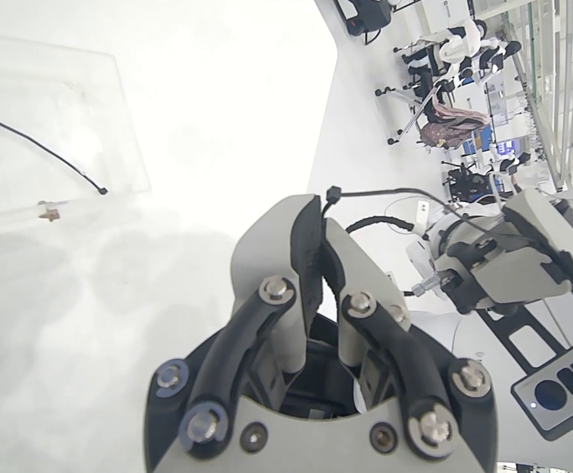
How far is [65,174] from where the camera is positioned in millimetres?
215

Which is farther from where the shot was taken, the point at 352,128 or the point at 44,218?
the point at 352,128

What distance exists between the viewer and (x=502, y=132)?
4.331 m

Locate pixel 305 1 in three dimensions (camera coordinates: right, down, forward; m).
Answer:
(0.032, -0.422, 0.522)

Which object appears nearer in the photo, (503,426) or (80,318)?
(80,318)

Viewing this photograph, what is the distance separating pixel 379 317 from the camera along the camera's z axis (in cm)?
8.2

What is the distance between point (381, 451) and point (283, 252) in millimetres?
58

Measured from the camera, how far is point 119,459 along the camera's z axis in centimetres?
22.3

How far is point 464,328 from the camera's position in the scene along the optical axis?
45.6 centimetres

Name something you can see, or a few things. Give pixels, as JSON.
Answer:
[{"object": "thin black zip tie", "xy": [378, 193]}, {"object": "clear plastic tray", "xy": [119, 92]}]

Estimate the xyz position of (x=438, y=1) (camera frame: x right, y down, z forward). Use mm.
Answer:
(1957, -3062, 3580)

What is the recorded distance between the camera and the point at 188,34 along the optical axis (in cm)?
30.9

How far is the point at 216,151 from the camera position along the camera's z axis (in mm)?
326

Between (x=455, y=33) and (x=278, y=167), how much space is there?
3.780 meters

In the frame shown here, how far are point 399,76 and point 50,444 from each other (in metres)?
3.995

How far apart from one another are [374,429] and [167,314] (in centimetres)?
23.4

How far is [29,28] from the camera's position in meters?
0.202

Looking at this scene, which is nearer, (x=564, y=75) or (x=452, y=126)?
(x=452, y=126)
